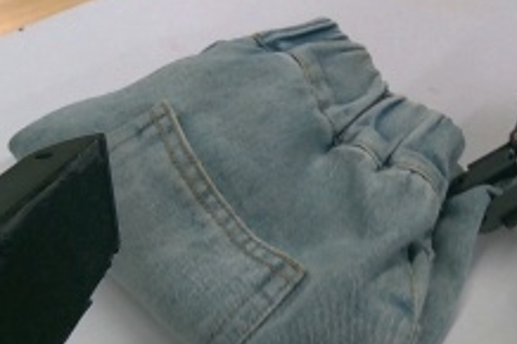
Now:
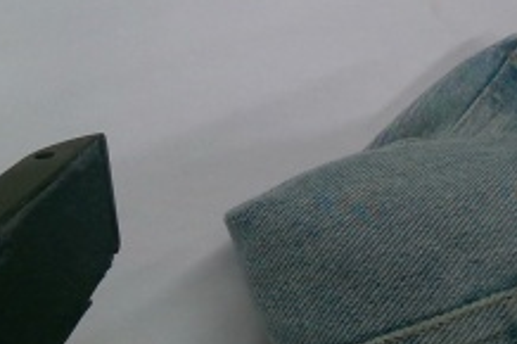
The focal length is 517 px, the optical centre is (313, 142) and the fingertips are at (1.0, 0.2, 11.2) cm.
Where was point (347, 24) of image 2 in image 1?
[112, 69]
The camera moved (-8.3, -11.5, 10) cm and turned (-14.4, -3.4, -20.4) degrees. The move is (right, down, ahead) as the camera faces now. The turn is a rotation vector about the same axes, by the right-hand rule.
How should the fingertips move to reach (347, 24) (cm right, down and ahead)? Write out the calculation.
Same point in image 1: (112, 69)
Lens distortion: small
Corrected for the turn = (112, 69) rotated by (14.4, 3.4, 20.4) degrees = (194, -133)
Disparity in y = -133 - 24 = -157 px
Pixels from centre = -133 - 142 = -275 px
Depth = (focal length · move down - pixels from centre · move ahead) / disparity = (517 · (-11.5) - (-275) · 10) / (-157) = (-5945.5 - (-2750)) / (-157) = -3195.5 / (-157) = 20.4 cm
Right of the camera = (x - centre x) · depth / focal length = (347 - 313) · 20.4 / 517 = 1.3 cm
Down from the camera = (y - centre y) · depth / focal length = (24 - 142) · 20.4 / 517 = -4.7 cm
From the fingertips = (right, down, depth) - fingertips = (1.3, -4.7, 20.4) - (1.0, 0.2, 11.2) = (0.3, -4.9, 9.2) cm
Is that point where the fingertips would close? no
